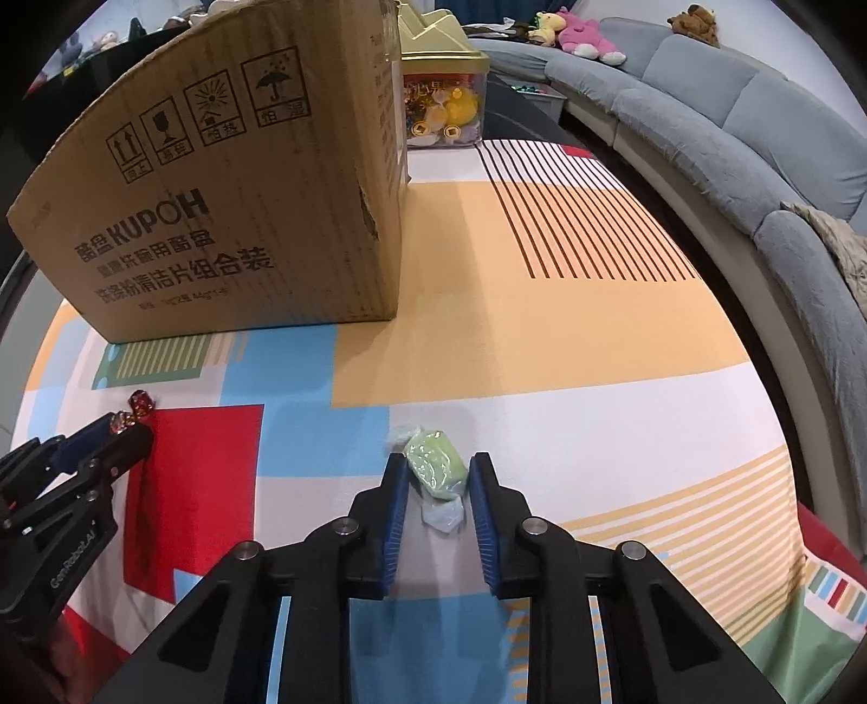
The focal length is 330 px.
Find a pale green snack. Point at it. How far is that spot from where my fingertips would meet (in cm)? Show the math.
Where the fingertips would meet: at (441, 464), depth ≈ 12.9 cm
Pale green snack: at (434, 460), depth ≈ 12.1 cm
Forward = object depth - fingertip depth = 12.1 - 12.9 = -0.8 cm
Right of the fingertips ≈ -0.2 cm
Down from the fingertips ≈ -0.4 cm
Total distance = √(forward² + right² + down²) = √((-0.8)² + (-0.2)² + (-0.4)²) = 0.9 cm
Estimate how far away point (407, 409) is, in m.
0.14
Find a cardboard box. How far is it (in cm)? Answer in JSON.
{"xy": [230, 187], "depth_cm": 8.7}
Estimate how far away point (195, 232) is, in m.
0.10
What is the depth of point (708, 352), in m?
0.16
